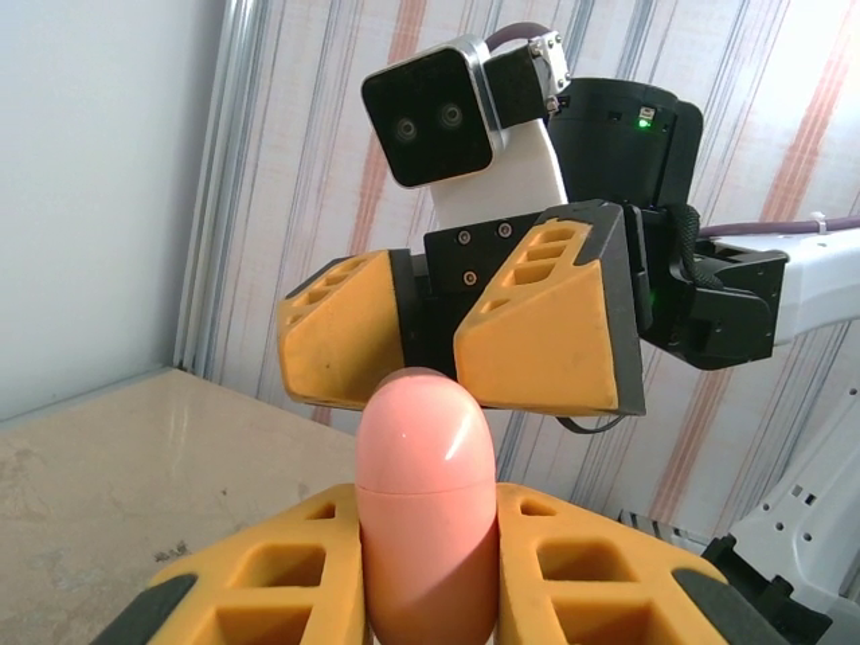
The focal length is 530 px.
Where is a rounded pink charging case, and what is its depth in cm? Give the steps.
Location: (425, 466)
Opposite edges: (360, 510), (495, 504)
Span in pixels = √((495 − 360)² + (510 − 504)²) = 135 px
Real span ≈ 1.9 cm
Distance = focal length × real span / span in pixels = 530 × 1.9 / 135 = 7.5 cm
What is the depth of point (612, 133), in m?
0.231
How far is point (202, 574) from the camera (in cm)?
6.3
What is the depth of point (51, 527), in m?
0.460
